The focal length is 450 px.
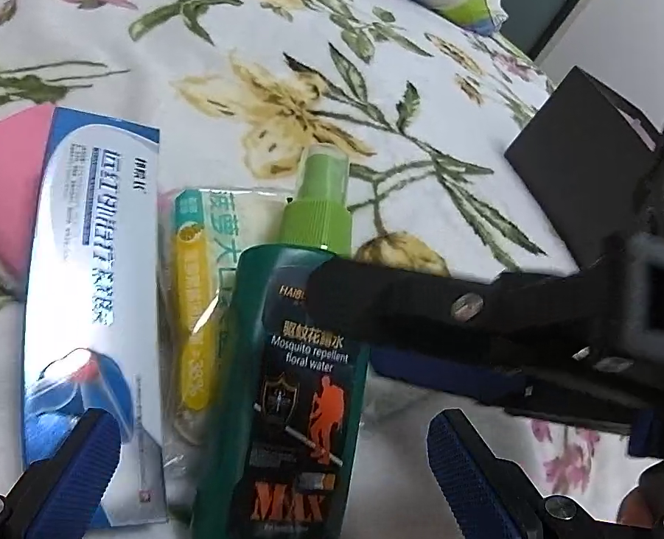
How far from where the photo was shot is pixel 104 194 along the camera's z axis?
0.13 metres

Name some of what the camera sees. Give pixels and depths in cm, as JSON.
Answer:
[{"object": "blue-white toothpaste box", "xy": [98, 303], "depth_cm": 12.0}, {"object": "black box", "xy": [580, 156], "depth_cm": 33.1}, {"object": "yellow sachet packet", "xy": [197, 297], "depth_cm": 14.7}, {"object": "green mosquito-repellent spray bottle", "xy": [289, 378], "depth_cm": 13.4}]

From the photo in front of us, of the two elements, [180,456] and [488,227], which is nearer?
[180,456]

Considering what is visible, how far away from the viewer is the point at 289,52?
33.2cm

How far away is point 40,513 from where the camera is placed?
63 millimetres

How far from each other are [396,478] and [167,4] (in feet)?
1.21

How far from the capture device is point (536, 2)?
5.094ft

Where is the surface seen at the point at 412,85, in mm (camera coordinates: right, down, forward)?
(77, -169, 392)

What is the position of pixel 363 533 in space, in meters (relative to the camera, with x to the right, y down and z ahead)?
(0.014, 0.097, 0.148)

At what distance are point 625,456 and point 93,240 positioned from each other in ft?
1.05

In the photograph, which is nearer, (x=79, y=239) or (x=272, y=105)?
(x=79, y=239)

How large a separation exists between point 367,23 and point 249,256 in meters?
0.42

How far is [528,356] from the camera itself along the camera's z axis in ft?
0.27

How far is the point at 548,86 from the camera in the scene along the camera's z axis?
653 millimetres

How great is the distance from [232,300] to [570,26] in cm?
231.2

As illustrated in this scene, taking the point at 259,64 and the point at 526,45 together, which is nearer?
the point at 259,64

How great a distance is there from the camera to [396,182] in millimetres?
278

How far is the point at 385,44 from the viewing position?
1.413 ft
